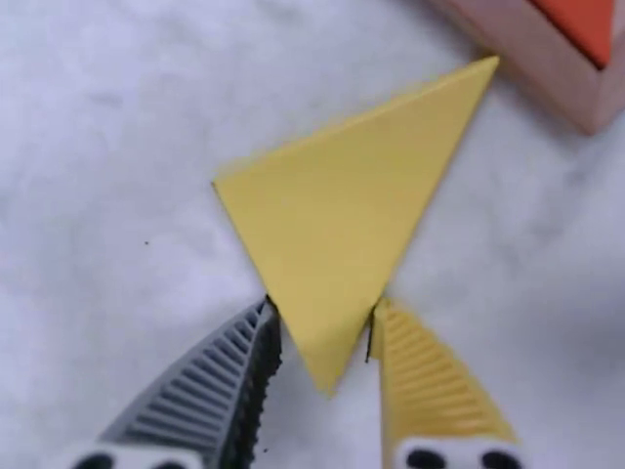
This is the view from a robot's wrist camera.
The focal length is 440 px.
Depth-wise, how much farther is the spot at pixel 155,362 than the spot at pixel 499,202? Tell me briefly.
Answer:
Approximately 2.3 cm.
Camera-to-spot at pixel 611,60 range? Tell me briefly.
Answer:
Depth: 9.2 cm.
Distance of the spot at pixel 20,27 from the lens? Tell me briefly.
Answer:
10.0 cm or so.
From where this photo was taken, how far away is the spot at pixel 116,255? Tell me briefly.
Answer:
Depth: 11.9 cm.
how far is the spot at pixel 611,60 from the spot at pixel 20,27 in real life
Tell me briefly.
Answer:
Around 13.0 cm, point to point.
